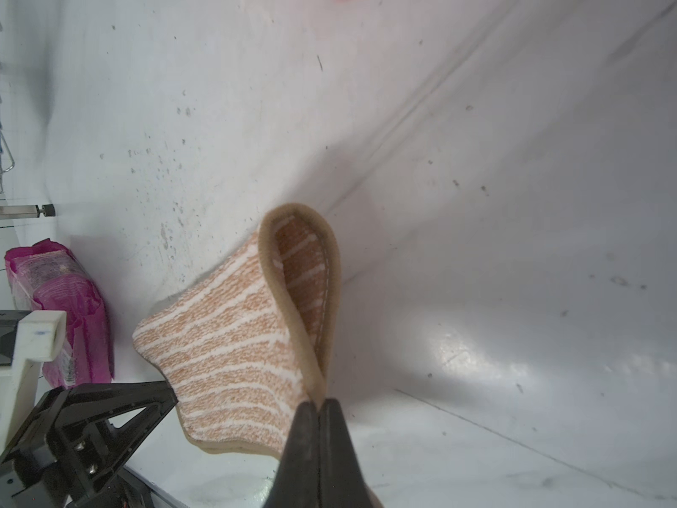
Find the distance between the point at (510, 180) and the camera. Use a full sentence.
From the viewpoint of this photo, the point at (510, 180) is 0.100 m away.
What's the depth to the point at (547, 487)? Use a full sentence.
Relative to the camera, the point at (547, 487) sits at a depth of 0.113 m.
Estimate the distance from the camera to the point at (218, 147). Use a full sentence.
The point at (218, 147) lies at roughly 0.169 m from the camera.
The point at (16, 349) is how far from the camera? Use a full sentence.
The point at (16, 349) has a depth from the camera of 0.189 m.
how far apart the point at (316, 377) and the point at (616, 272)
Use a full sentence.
The distance from the point at (316, 377) to the point at (616, 272) is 0.097 m.
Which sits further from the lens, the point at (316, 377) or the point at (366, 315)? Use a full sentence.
Comparing the point at (316, 377) and the point at (366, 315), the more distant object is the point at (366, 315).
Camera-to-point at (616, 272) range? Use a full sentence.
In camera coordinates, the point at (616, 272) has a depth of 0.092 m.
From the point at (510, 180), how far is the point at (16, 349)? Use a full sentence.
The 3D distance between the point at (510, 180) and the point at (16, 349) comes to 0.315 m.
